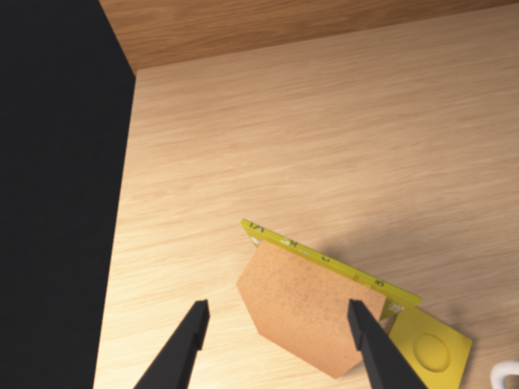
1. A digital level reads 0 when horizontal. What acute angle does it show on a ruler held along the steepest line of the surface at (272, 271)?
0°.
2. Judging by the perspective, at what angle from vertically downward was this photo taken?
38°.
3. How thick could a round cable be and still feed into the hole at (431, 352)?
1.4 in.
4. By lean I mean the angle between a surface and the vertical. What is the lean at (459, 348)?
90°.
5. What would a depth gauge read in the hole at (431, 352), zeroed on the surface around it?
0.2 in.
